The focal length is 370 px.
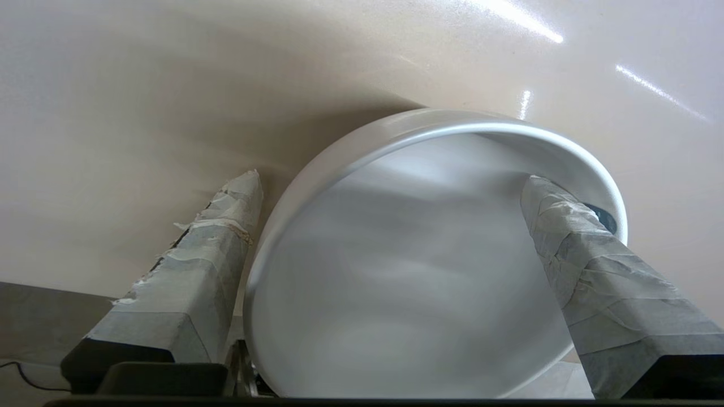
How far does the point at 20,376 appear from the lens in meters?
1.28

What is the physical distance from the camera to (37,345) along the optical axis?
1224 mm

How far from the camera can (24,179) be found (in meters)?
0.13
